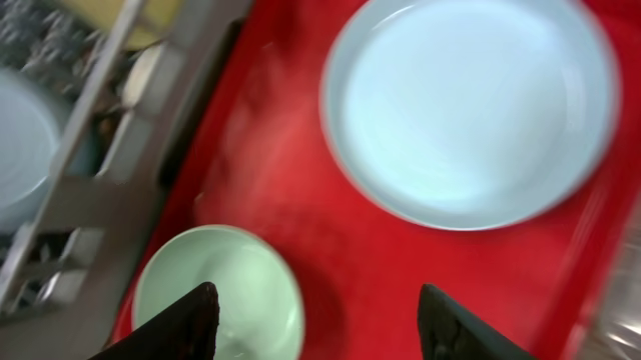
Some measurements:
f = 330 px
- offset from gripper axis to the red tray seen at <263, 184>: left by 4.4 centimeters; down by 4.1 centimeters
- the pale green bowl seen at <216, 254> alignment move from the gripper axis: left by 7.9 centimeters; down by 8.7 centimeters
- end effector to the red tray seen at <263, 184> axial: 16.4 centimeters
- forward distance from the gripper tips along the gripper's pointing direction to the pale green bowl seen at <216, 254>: 13.3 centimeters
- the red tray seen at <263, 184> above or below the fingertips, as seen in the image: above
